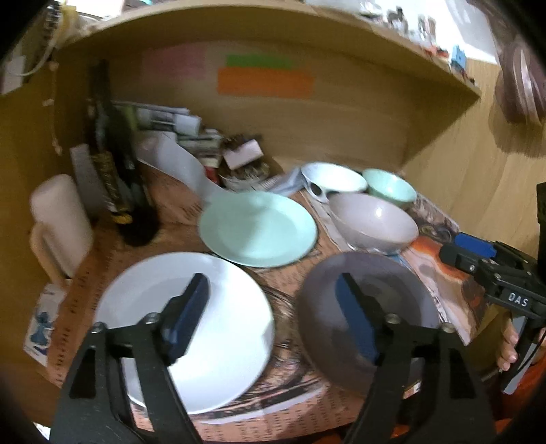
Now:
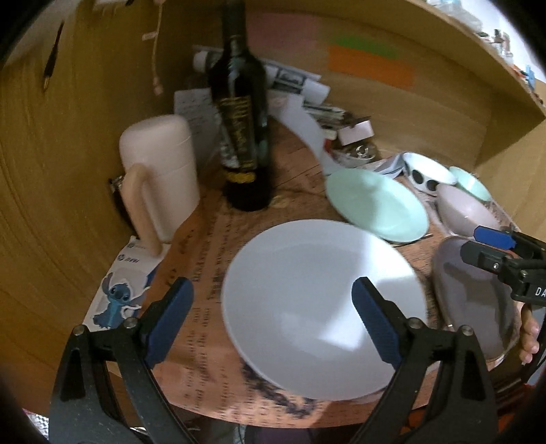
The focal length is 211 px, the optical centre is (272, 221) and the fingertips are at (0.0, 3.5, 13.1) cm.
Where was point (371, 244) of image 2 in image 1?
[228, 273]
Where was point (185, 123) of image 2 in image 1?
[70, 180]
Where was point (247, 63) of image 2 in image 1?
[110, 119]
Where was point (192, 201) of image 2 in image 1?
[85, 245]
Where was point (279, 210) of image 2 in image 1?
[159, 244]
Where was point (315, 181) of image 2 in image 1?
[192, 213]
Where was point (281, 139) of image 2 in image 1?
[155, 178]
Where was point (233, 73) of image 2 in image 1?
[99, 130]
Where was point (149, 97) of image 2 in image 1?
[53, 156]
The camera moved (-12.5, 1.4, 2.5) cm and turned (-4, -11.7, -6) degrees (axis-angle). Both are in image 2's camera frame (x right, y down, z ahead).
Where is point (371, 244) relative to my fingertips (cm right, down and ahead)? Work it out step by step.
In image 1: (228, 273)
Lens distortion: too large to triangulate
Estimated depth: about 22.9 cm
Right of the camera: about 11.7 cm
Down from the camera: about 2.7 cm
Offset = (right, down, depth) - fingertips = (11.7, 2.7, 22.9) - (0.0, 3.5, 13.1) = (11.7, -0.8, 9.8) cm
Between the fingers? no
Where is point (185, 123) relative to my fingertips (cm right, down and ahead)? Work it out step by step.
In image 1: (70, 180)
Lens distortion: too large to triangulate
Estimated depth: about 19.3 cm
Right of the camera: about -9.2 cm
Down from the camera: about -10.4 cm
Offset = (right, down, depth) - fingertips = (-9.2, -10.4, 19.3) - (0.0, 3.5, 13.1) = (-9.2, -13.9, 6.2) cm
Between the fingers? no
